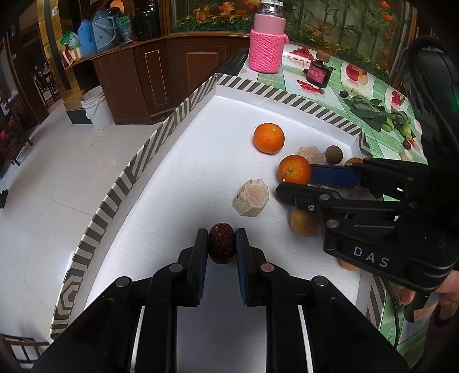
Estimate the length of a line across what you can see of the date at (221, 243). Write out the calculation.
Real size ≈ 2.9 cm
Endpoints: (221, 222), (221, 264)
Apparent size = 264 − 222 = 42 px
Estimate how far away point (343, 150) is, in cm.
19.6
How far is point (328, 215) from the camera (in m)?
0.09
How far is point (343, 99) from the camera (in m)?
0.30
